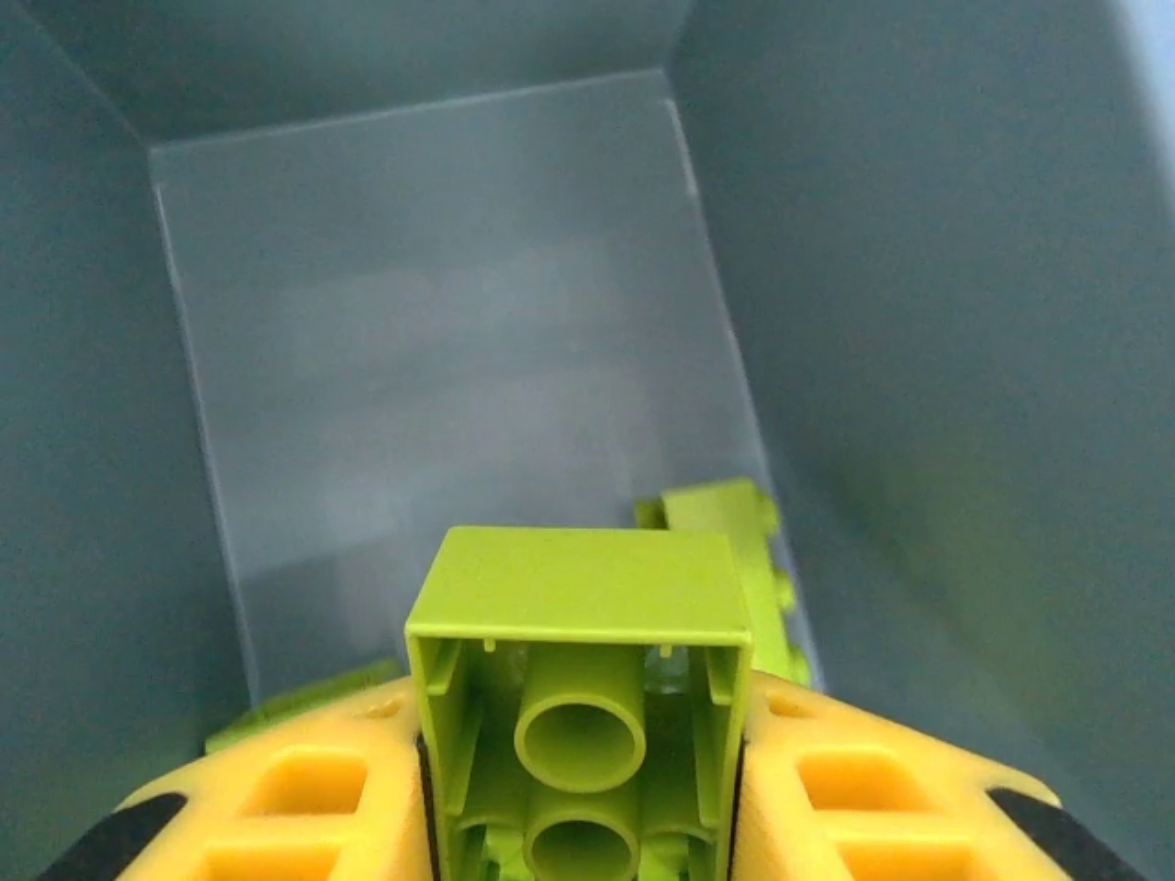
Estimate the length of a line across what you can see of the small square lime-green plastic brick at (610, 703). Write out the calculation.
Actual size ~ 3.0 cm
Edges: (421, 703), (744, 703)
Size in the image = 744 - 421 = 323 px
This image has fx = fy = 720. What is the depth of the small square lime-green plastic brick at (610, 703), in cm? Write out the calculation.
Distance from the camera = focal length * actual size / size in the image = 720 * 3.0 / 323 = 6.7 cm
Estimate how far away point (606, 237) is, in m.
0.180
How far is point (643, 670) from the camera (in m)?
0.076
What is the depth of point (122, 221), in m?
0.146
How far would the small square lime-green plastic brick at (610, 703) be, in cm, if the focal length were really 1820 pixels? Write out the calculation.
Distance from the camera = focal length * actual size / size in the image = 1820 * 3.0 / 323 = 16.9 cm
